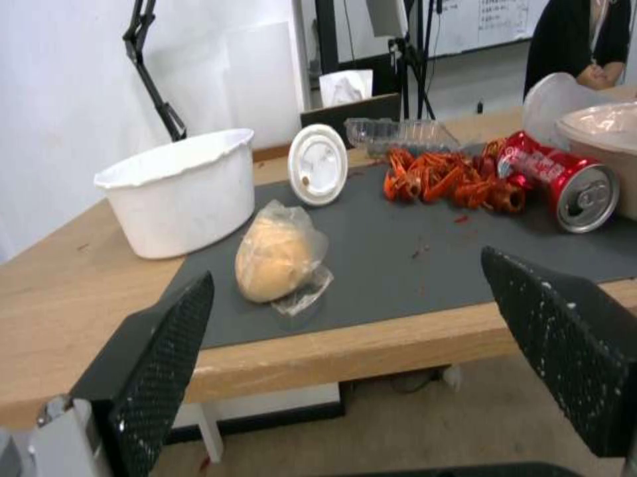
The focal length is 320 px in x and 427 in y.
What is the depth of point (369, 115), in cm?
74.1
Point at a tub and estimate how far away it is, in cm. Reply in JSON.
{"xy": [179, 191], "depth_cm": 39.7}
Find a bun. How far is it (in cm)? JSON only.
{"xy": [276, 260], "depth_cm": 29.9}
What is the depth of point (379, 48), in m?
2.59
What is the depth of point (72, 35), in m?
0.77
